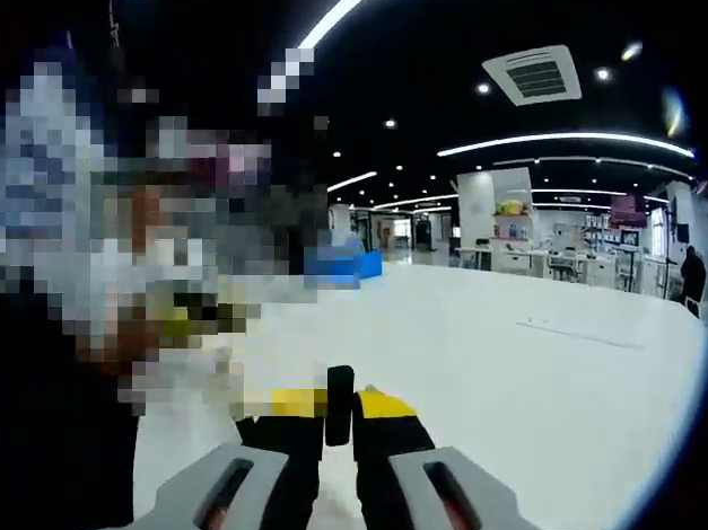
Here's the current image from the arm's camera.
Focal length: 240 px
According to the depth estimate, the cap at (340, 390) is 9.9 cm from the camera.
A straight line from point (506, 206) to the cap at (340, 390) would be 411.7 cm long.
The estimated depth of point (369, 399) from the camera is 9.2 cm.
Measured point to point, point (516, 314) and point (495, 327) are 11.0 cm apart.
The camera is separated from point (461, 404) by 18.6 cm.
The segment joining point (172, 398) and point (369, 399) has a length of 23.6 cm.
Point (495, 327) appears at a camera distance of 36.5 cm.
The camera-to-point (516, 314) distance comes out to 41.9 cm.
